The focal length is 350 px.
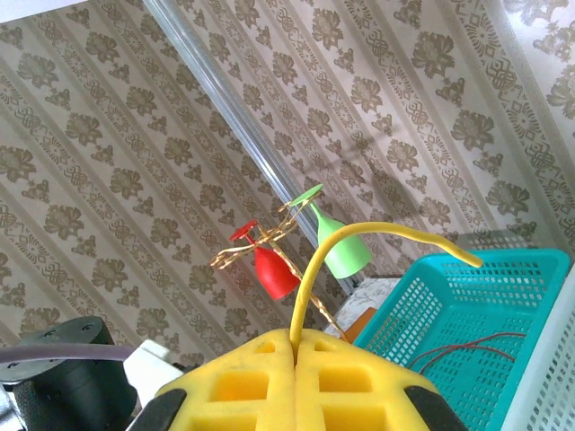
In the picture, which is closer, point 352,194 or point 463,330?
point 463,330

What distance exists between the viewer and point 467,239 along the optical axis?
690mm

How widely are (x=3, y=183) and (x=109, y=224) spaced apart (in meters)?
0.190

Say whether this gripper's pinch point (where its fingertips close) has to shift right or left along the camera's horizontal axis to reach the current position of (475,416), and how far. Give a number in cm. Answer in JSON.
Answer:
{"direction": "right", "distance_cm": 25.2}

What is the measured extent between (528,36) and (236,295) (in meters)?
0.729

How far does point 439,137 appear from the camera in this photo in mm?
601

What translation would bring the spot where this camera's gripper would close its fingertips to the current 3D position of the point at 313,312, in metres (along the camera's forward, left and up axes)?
(0.862, -0.061, -0.230)

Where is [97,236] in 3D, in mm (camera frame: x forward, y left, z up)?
(705, 390, -43)

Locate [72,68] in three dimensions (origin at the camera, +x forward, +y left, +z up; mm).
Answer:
(724, 455, 306)

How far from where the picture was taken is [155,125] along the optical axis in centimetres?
80.4

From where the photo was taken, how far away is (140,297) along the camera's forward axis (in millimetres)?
732

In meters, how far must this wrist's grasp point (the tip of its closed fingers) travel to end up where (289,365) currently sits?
0.022

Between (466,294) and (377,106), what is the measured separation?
38.3 cm

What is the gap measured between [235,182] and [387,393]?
2.797 feet

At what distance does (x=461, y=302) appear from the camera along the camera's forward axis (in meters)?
0.655

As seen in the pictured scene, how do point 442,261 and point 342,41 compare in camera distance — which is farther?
point 442,261

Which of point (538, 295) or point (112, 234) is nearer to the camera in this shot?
point (538, 295)

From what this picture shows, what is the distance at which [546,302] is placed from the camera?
1.432 ft

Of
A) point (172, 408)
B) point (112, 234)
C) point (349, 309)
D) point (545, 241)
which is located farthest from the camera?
point (349, 309)

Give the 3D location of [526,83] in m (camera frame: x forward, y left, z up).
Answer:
(0.473, -0.322, 0.180)

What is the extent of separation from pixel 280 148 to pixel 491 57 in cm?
51.8

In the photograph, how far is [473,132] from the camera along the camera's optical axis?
1.832 feet

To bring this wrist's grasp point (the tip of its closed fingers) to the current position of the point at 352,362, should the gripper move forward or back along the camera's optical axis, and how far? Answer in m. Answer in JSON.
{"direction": "back", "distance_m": 0.020}

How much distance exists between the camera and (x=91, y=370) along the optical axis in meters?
0.192

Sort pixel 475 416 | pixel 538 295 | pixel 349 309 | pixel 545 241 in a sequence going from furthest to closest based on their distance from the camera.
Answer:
pixel 349 309, pixel 545 241, pixel 538 295, pixel 475 416

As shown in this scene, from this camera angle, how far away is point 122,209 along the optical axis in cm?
73.9

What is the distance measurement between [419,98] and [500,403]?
0.450 m
